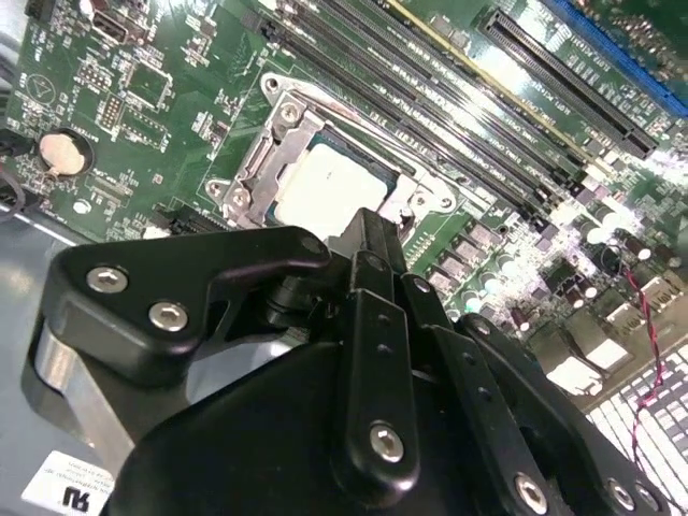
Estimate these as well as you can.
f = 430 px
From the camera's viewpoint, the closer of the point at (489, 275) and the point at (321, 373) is the point at (321, 373).
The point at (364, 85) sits 0.18 meters from the camera.
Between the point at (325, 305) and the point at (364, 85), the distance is 0.11 meters.
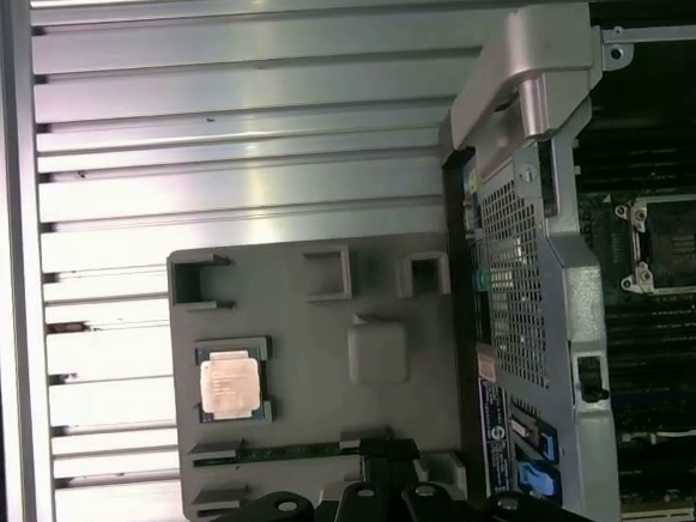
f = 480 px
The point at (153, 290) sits 0.37 meters from the camera.
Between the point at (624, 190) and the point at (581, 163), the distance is 0.04 meters.
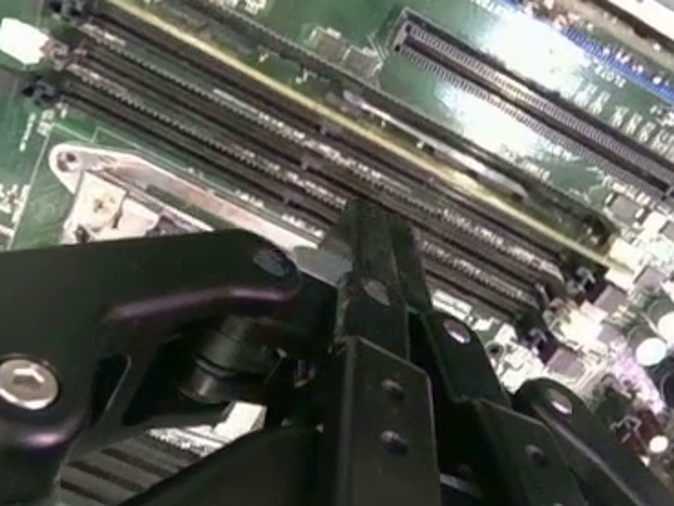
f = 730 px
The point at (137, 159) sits 0.19 meters from the camera.
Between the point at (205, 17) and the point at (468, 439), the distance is 0.12 meters.
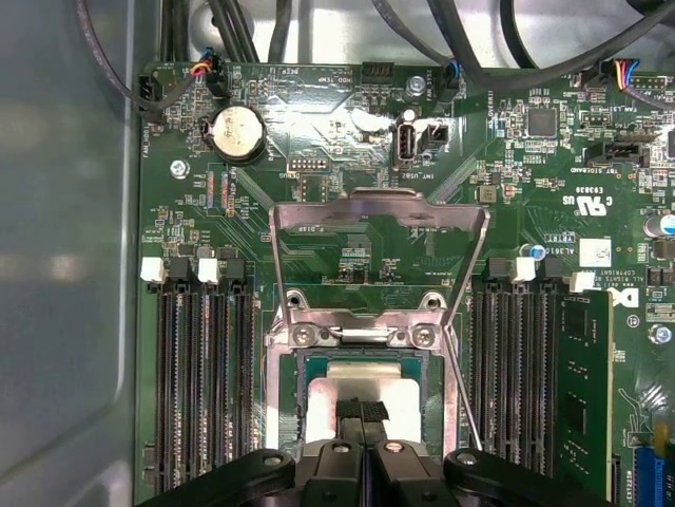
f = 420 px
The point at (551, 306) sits 0.16 meters from the camera.
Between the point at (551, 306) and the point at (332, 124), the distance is 0.11 meters.
